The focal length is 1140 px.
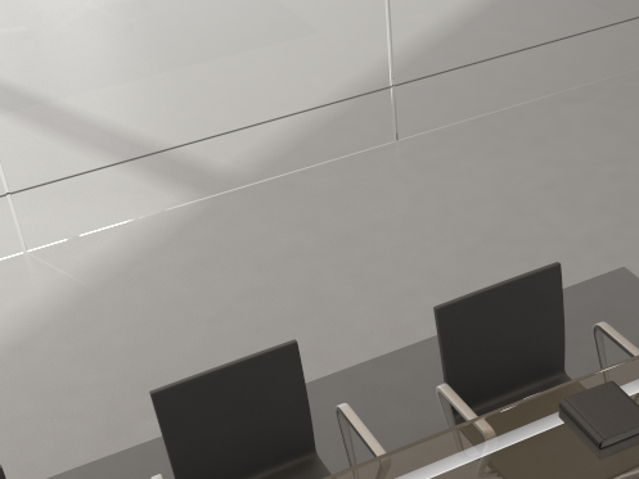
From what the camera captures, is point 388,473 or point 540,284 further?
point 540,284

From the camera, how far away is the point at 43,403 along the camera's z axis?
426 centimetres

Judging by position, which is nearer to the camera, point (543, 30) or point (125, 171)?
point (125, 171)

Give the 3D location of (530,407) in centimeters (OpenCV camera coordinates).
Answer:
(54, 43, 290)

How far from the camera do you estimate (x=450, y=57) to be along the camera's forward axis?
18.6 ft

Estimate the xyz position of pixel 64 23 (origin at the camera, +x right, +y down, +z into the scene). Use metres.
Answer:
(-1.03, -0.87, 4.80)

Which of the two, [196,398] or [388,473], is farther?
[196,398]

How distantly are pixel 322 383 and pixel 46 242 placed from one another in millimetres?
1679

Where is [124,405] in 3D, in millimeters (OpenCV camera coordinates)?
(-719, 612, 4207)

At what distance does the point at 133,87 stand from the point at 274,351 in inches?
90.1

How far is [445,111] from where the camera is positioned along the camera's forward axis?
5.80 m

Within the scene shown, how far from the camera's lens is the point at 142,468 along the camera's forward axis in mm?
3902

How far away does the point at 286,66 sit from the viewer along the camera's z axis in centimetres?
531

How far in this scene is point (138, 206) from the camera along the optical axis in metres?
5.32

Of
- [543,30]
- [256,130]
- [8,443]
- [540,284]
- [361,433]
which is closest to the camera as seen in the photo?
[361,433]

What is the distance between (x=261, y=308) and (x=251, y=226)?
652mm

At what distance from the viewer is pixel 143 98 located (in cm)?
509

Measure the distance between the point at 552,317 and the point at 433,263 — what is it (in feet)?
4.85

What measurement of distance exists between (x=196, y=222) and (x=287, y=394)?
2240 millimetres

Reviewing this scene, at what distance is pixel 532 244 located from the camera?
4856 mm

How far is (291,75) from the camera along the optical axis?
534 cm

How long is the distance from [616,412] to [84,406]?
216 centimetres

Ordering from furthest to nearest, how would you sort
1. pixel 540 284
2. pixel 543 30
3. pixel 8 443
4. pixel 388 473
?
pixel 543 30 → pixel 8 443 → pixel 540 284 → pixel 388 473
